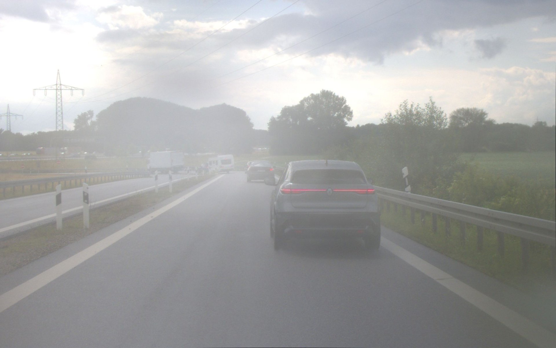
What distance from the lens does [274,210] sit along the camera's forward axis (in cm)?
1512

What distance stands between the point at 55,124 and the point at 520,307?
570 inches

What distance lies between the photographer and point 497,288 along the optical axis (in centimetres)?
1204

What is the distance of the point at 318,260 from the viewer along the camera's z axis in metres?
15.1

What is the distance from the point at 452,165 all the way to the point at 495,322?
29331 millimetres

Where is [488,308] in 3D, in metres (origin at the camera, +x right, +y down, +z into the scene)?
(2.21, 1.42, 10.30)

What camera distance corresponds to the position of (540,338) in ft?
27.7

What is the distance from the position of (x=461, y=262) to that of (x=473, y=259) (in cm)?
61

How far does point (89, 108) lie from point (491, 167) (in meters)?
14.9

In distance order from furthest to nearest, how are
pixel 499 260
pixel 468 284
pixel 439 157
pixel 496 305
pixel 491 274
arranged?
pixel 439 157 > pixel 499 260 > pixel 491 274 > pixel 468 284 > pixel 496 305

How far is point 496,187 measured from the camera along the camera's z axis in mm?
29168

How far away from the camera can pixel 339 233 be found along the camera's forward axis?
15.2 m

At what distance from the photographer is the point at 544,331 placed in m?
8.87

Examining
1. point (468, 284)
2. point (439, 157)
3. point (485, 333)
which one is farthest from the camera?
point (439, 157)

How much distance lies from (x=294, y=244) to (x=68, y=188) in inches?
359

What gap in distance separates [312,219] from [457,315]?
5468 mm

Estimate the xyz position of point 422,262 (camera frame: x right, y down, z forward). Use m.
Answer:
(2.20, 1.36, 14.88)

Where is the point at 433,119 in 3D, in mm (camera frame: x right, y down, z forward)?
(6329, -2029, 39900)

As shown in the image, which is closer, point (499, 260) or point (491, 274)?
point (491, 274)

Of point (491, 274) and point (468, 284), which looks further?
point (491, 274)

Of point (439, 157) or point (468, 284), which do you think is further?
point (439, 157)

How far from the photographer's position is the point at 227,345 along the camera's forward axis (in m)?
8.07

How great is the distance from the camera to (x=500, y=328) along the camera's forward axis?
9034 mm
